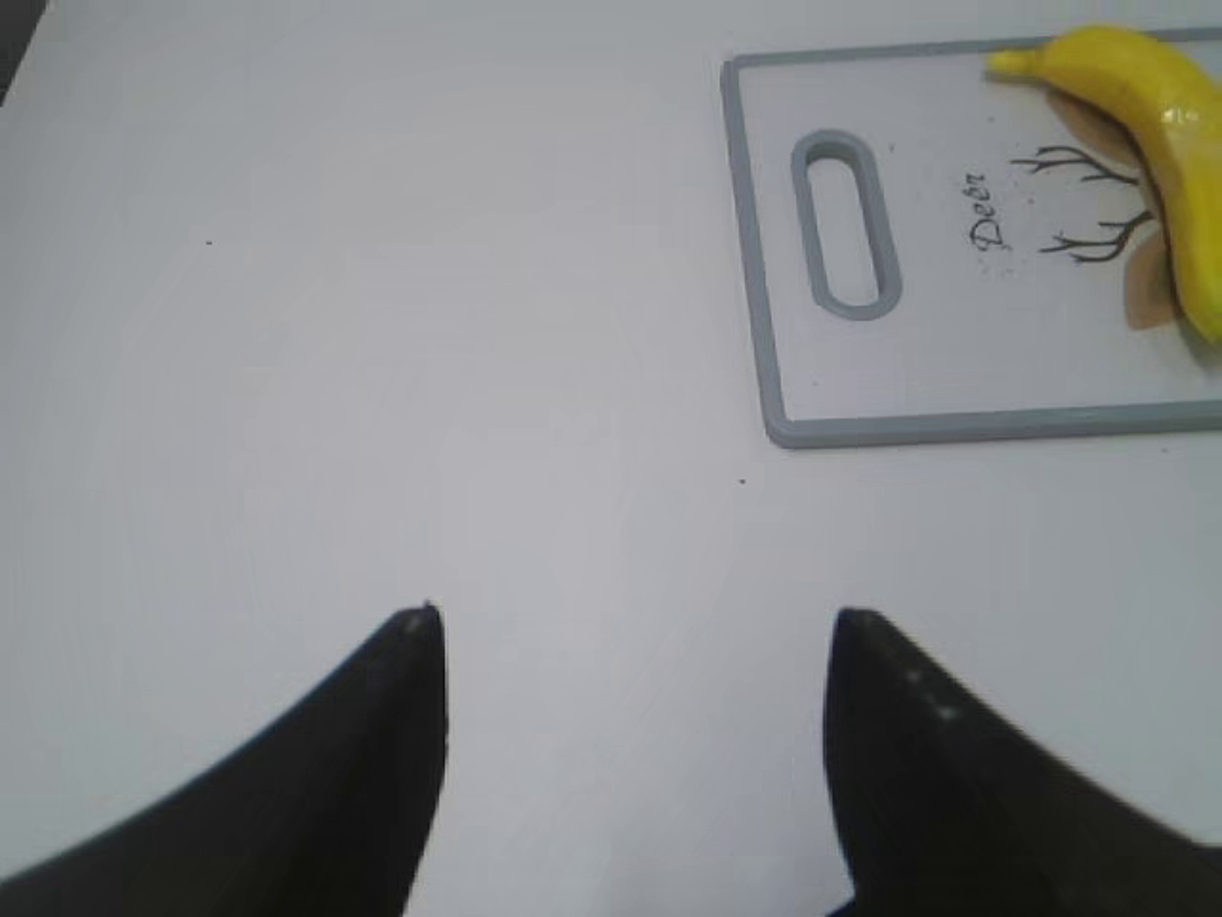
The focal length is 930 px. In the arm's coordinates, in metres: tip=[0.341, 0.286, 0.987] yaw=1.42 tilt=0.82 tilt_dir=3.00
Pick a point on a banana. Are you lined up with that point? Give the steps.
Banana: at (1121, 71)
Spot straight below the gripper: (626, 823)
Gap right in the image ~ 0.226 m
Gap up in the image ~ 0.321 m
Image right, in the arm's axes = (cos(yaw), sin(yaw)) = (cos(1.42), sin(1.42)) = (0.150, 0.989)
Image up, in the arm's axes = (-sin(yaw), cos(yaw)) = (-0.989, 0.150)
Move = gap right * image right + gap up * image up = 0.226 * (0.150, 0.989) + 0.321 * (-0.989, 0.150) = (-0.284, 0.272) m
New position = tip + move = (0.341, 0.286) + (-0.284, 0.272) = (0.057, 0.558) m
Length of the move = sqrt((-0.284)**2 + 0.272**2) = 0.393 m
Lined up (within 0.02 m)? 0.393 >= 0.02, so no
